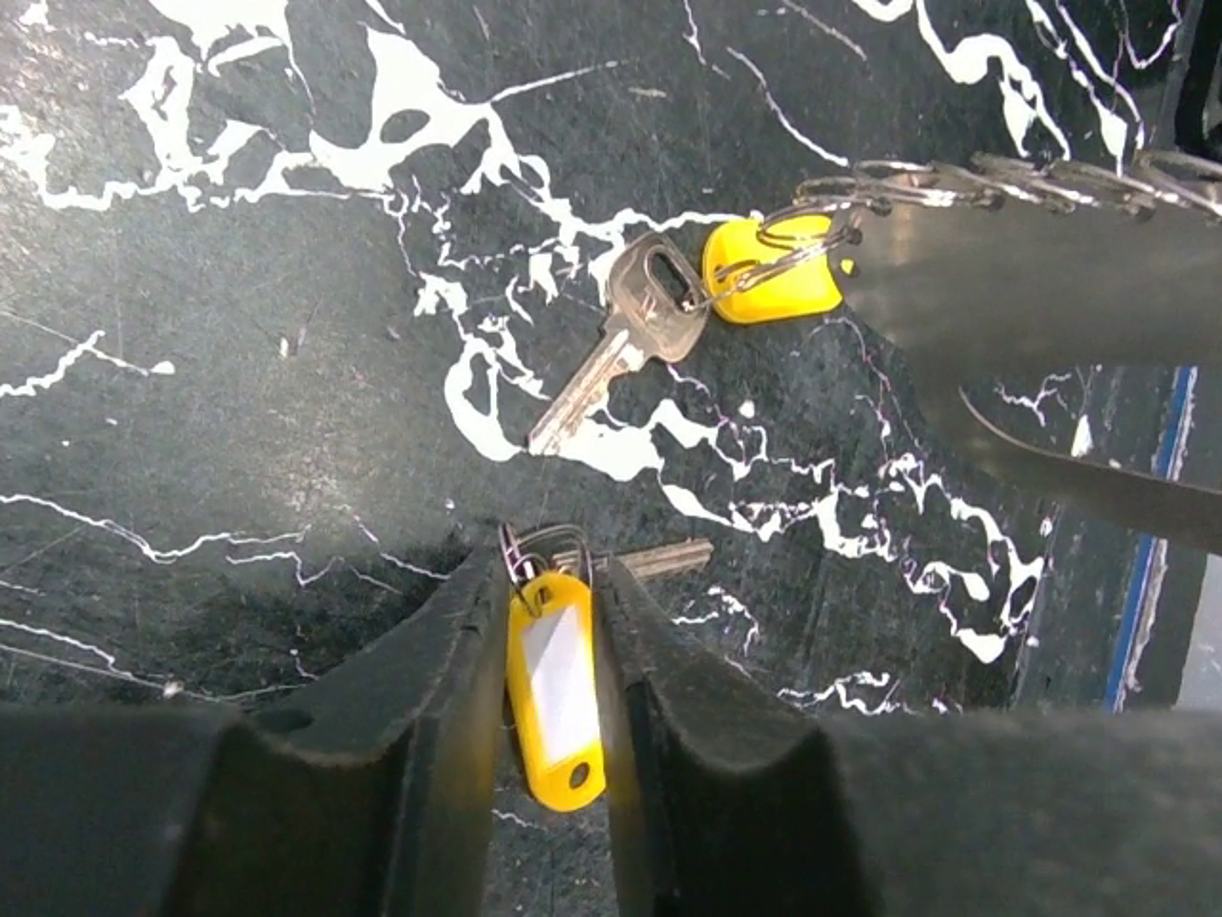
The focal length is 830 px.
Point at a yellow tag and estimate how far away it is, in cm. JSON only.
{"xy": [552, 631], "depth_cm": 15.4}
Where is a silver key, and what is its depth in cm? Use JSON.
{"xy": [653, 325], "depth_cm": 16.7}
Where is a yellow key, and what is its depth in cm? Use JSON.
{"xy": [800, 291], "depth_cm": 17.5}
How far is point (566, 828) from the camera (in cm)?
16.5
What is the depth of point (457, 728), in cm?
8.1
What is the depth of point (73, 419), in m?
0.114
